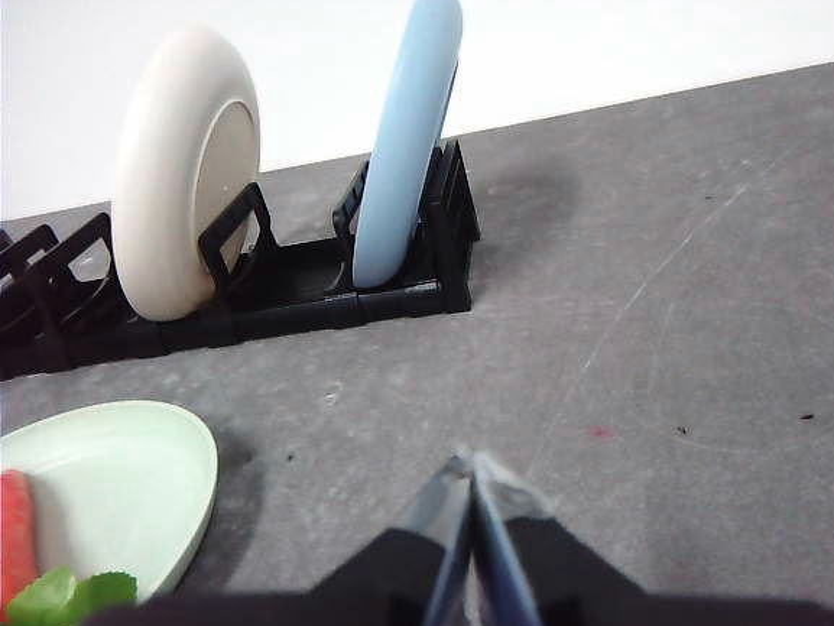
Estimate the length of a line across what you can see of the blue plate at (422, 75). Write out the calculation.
Actual size ≈ 3.1 cm
Edge pixels: (378, 135), (431, 149)
Size in pixels = √((431 − 378)² + (149 − 135)²) = 55 px
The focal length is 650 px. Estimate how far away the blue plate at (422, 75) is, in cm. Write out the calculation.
Depth = focal length × actual size ÷ size in pixels = 650 × 3.1 ÷ 55 = 36.6 cm
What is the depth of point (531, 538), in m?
0.094
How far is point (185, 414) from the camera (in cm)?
34.5
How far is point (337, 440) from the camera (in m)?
0.342
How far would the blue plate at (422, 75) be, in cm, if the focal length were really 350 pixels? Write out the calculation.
Depth = focal length × actual size ÷ size in pixels = 350 × 3.1 ÷ 55 = 19.7 cm
